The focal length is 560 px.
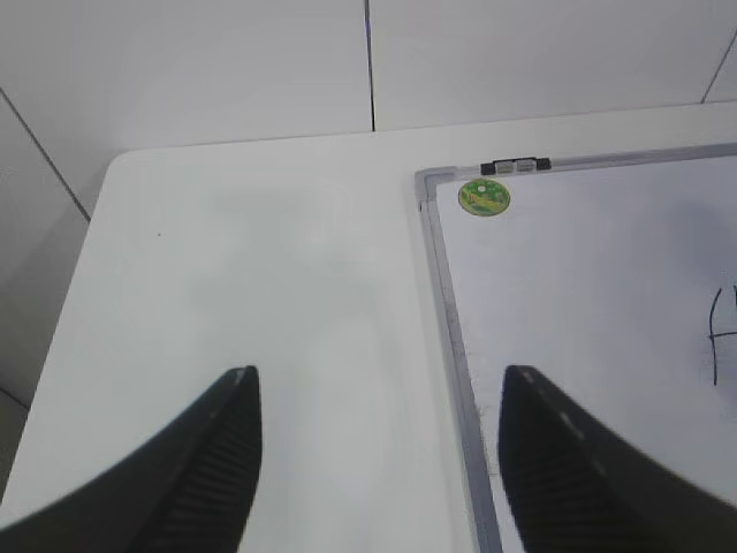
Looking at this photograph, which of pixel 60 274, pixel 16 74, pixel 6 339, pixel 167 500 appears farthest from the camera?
pixel 6 339

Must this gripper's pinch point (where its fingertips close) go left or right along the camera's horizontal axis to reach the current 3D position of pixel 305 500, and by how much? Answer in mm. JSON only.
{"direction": "left", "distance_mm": 50}

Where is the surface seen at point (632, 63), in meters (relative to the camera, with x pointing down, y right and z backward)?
(-0.212, 0.289, -0.626)

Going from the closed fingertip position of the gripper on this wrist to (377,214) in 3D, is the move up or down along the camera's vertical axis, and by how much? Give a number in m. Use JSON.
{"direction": "up", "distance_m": 0.077}

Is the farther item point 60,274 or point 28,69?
point 60,274

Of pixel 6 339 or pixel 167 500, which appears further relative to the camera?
pixel 6 339

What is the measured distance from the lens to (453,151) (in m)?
0.646

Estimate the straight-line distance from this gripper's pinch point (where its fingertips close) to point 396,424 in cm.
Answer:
35.5

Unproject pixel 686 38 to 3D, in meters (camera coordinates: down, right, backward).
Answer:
(-0.232, 0.338, -0.606)

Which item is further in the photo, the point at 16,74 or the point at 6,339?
the point at 6,339

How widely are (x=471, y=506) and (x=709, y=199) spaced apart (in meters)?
0.389

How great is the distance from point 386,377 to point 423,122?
0.327 metres

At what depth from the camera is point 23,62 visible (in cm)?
58.4

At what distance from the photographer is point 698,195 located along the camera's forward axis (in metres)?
0.575

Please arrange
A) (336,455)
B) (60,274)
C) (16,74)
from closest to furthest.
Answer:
(336,455) < (16,74) < (60,274)

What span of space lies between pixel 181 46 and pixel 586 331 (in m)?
0.477

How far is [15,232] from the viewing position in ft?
2.580

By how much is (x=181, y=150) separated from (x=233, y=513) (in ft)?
2.066

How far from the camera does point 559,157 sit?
629 millimetres

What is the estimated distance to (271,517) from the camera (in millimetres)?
424

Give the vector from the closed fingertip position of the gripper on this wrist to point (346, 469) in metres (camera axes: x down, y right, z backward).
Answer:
(0.133, -0.020, -0.321)

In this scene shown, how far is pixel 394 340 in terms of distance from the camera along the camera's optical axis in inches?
19.89

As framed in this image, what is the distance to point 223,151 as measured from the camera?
66.8 centimetres

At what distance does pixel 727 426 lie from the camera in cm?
43.7

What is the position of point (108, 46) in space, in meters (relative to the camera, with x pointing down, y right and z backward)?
(-0.212, -0.261, -0.575)

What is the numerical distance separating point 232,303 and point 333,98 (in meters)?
0.260

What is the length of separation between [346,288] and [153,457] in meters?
0.459
